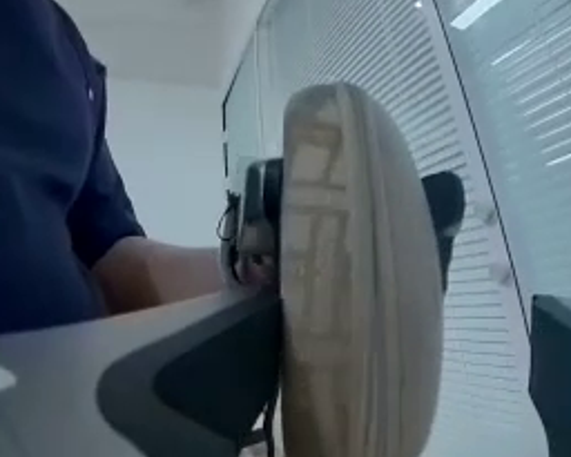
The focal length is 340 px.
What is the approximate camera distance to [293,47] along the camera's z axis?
123.1 centimetres

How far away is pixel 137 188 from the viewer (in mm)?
2344

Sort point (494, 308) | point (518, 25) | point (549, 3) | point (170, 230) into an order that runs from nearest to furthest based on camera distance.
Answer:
point (549, 3)
point (518, 25)
point (494, 308)
point (170, 230)

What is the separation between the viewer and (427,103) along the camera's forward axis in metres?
0.579

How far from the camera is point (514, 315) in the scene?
46.1 cm

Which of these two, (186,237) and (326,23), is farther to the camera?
(186,237)

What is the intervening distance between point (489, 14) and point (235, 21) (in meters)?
2.068

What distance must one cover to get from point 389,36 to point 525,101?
0.405m

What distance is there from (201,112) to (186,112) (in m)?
0.113

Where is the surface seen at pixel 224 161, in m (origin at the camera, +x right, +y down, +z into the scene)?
(-0.453, -0.467, 2.498)

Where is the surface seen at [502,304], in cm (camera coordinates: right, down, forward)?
(33.6, 14.2, 47.9)

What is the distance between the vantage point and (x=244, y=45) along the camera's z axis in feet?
6.111

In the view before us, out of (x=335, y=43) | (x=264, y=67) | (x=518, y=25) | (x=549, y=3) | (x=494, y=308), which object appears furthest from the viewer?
(x=264, y=67)

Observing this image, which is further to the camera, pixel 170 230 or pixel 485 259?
pixel 170 230

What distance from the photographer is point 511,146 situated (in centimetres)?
42.3

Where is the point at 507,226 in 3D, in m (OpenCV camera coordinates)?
(0.337, 0.012, 0.453)

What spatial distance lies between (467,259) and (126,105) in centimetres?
249.7

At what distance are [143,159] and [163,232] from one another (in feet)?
1.680

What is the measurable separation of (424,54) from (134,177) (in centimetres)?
220.0

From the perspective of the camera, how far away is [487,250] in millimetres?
494

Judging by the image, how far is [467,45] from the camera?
18.26 inches

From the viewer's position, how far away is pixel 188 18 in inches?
97.34
